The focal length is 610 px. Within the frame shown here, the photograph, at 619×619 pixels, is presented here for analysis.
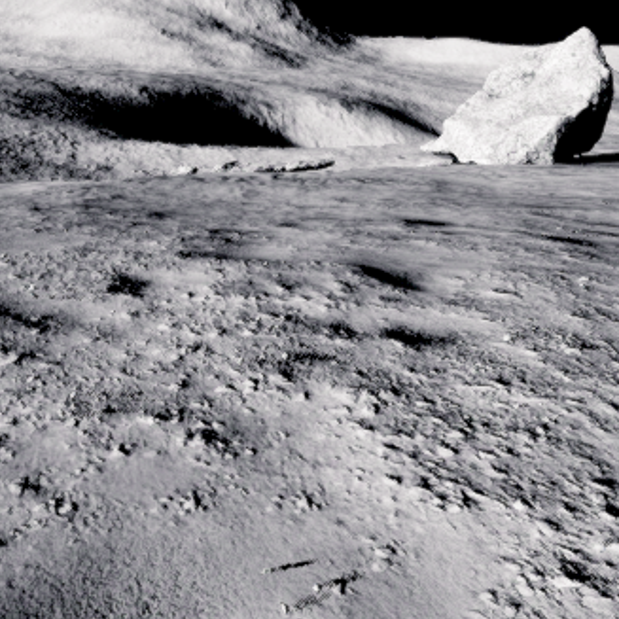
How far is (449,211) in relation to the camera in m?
10.2

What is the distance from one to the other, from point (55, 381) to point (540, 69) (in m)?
29.1

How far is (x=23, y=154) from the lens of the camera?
185 ft

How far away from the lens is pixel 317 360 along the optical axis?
3.16 meters

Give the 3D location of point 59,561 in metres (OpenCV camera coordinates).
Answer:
(-0.71, 0.71, 1.70)

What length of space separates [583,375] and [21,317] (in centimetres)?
327

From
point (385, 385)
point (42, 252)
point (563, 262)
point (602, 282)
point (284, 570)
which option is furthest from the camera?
point (42, 252)

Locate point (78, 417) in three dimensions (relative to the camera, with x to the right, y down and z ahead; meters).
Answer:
(-0.98, 0.46, 2.53)

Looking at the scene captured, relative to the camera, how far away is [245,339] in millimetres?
3468

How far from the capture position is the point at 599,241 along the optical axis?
22.1ft

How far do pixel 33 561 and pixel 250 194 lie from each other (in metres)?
12.6

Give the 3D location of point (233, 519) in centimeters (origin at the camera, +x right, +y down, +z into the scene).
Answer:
(-24, 67, 192)

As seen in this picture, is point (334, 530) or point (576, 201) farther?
point (576, 201)

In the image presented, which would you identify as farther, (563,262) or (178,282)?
(563,262)

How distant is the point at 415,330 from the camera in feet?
11.7

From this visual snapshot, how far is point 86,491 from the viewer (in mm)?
2026

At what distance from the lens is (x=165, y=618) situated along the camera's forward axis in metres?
1.52

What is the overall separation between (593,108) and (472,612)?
1112 inches

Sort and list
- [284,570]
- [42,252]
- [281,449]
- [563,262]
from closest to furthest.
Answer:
1. [284,570]
2. [281,449]
3. [563,262]
4. [42,252]

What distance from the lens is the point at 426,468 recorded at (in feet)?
7.25

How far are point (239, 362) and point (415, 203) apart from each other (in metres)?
8.96

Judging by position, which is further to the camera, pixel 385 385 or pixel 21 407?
pixel 385 385

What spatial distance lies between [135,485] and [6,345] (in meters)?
1.70
